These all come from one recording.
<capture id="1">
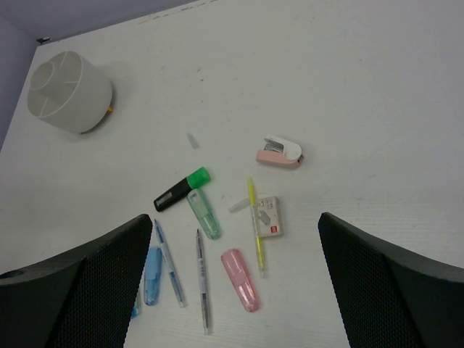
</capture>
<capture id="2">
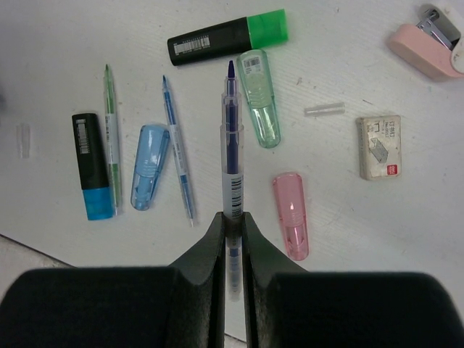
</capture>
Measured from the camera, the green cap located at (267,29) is 9.2 inches away.
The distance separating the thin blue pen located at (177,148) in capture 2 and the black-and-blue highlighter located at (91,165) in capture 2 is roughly 3.4 inches.
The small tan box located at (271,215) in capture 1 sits 15.3 inches from the camera.
